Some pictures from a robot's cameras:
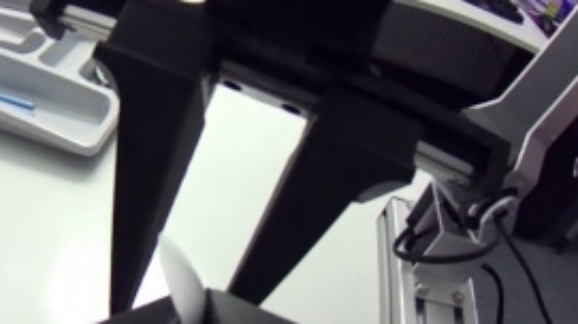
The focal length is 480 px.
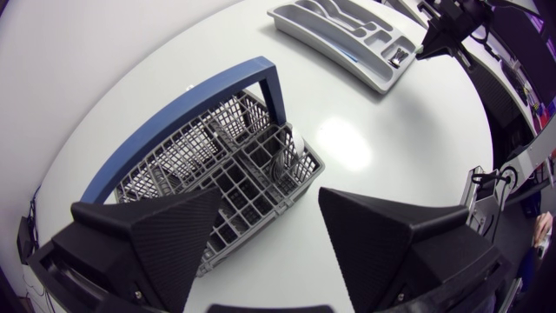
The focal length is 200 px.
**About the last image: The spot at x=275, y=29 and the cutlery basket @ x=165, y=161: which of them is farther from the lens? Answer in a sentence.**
Measured from the camera, the farther of the spot at x=275, y=29 and the cutlery basket @ x=165, y=161 is the spot at x=275, y=29.

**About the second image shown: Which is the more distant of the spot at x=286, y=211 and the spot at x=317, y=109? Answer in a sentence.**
Comparing the spot at x=317, y=109 and the spot at x=286, y=211, the more distant object is the spot at x=317, y=109.

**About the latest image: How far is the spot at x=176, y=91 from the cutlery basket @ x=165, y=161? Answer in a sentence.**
Between the spot at x=176, y=91 and the cutlery basket @ x=165, y=161, the distance is 25.8 centimetres.

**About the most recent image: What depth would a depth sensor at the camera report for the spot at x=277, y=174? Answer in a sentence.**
The z-distance from the camera to the spot at x=277, y=174 is 18.8 centimetres.

